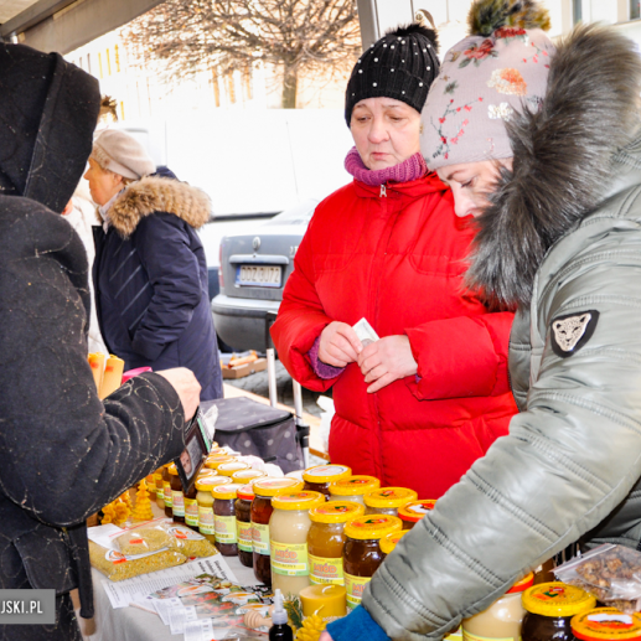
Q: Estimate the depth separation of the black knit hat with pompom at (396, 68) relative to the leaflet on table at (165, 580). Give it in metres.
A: About 0.40 meters.
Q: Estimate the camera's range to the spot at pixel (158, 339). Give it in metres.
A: About 3.06 meters.
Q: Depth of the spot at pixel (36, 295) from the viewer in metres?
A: About 1.35 meters.
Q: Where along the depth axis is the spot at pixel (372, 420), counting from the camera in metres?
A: About 2.12 meters.
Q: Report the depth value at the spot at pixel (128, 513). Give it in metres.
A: About 2.11 meters.
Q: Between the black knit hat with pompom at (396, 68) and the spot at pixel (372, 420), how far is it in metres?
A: About 0.74 meters.
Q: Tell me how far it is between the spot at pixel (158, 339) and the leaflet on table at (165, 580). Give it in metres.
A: About 1.35 meters.
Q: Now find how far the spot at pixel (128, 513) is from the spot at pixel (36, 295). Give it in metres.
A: About 0.87 meters.
